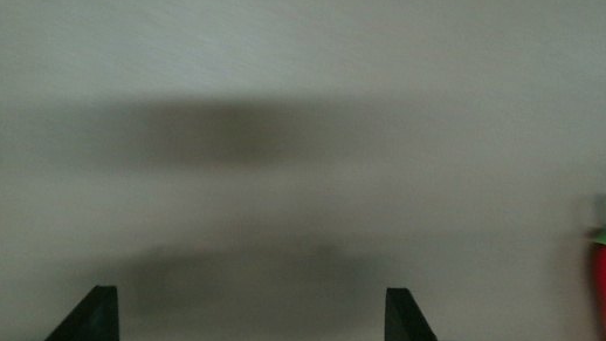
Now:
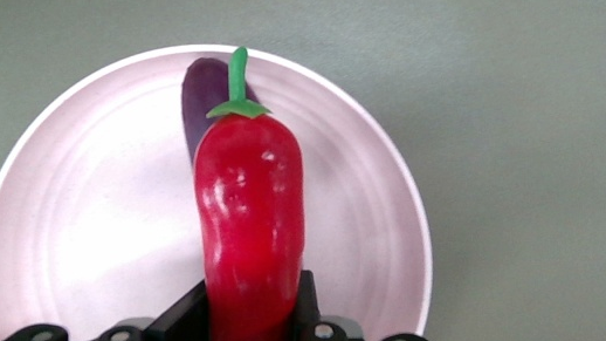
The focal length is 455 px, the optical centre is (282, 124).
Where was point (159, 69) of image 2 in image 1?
out of view
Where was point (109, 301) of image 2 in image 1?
out of view
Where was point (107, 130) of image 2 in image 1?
out of view
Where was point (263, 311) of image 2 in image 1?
moved
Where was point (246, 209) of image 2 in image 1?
out of view
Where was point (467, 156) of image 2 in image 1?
out of view
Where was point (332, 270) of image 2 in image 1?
out of view
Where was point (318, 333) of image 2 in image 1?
on the gripper
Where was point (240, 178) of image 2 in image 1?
out of view
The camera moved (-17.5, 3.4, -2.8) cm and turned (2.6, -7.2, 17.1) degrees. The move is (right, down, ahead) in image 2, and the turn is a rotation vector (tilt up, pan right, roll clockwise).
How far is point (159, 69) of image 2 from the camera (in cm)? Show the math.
Match in image 1: out of view, so can't triangulate
Estimated depth ≈ 20.1 cm
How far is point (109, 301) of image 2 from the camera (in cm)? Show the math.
Match in image 1: out of view, so can't triangulate
Estimated depth ≈ 21.3 cm
